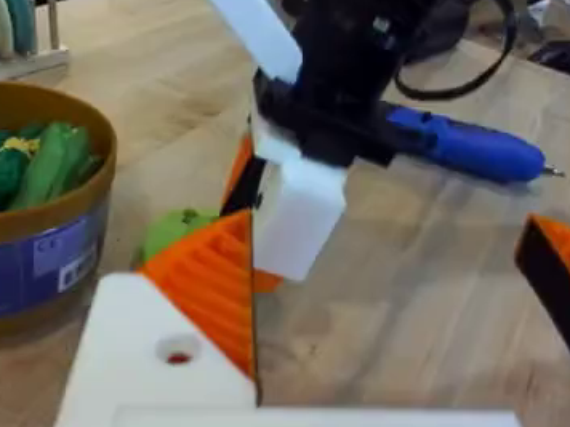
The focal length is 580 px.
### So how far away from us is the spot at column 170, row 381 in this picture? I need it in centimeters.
Roughly 10 centimeters

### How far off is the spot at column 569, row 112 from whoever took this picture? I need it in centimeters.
Roughly 78 centimeters

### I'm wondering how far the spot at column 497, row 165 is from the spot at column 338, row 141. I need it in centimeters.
Roughly 34 centimeters

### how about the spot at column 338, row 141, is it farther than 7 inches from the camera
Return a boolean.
True

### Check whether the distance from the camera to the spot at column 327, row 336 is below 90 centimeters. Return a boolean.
True

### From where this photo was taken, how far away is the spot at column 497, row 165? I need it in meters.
Roughly 0.57 meters

